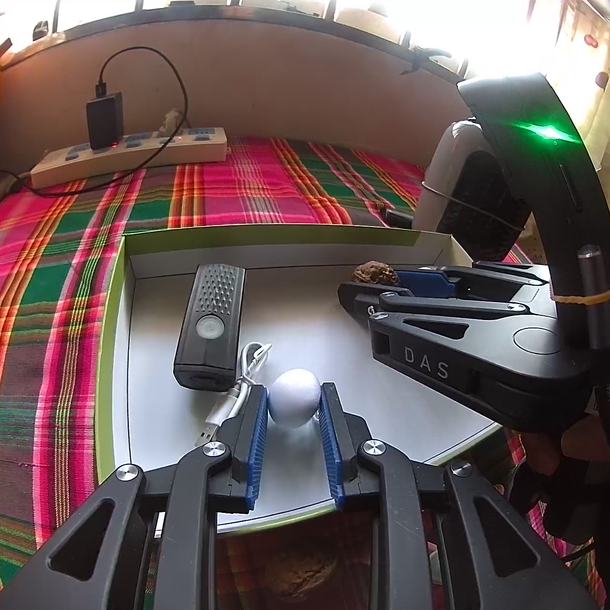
The real-world width of the white ball located at (x=295, y=390) is close to 21 millimeters.
The camera sees the white ball located at (x=295, y=390) at a depth of 113 millimeters.
